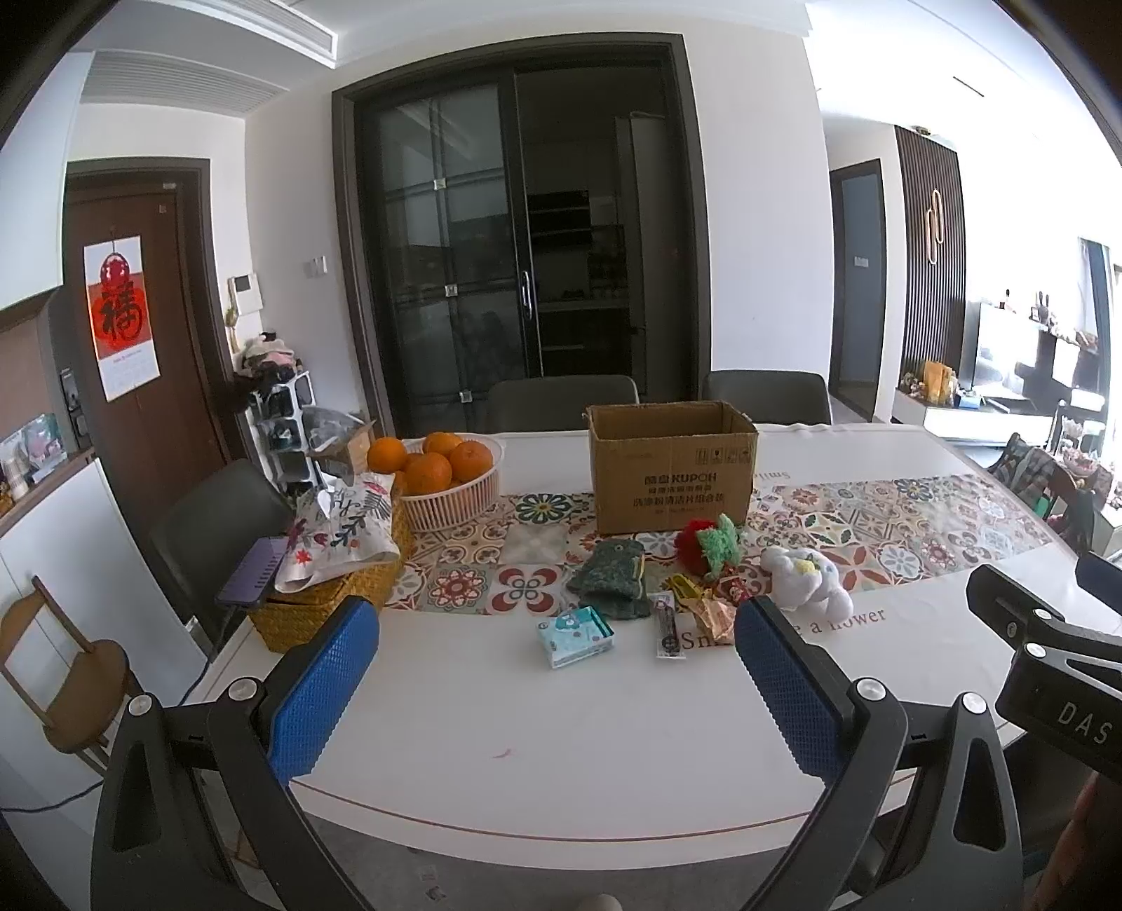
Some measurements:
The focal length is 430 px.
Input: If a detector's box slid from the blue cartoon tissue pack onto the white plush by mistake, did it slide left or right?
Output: right
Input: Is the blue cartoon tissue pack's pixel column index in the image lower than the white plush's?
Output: yes
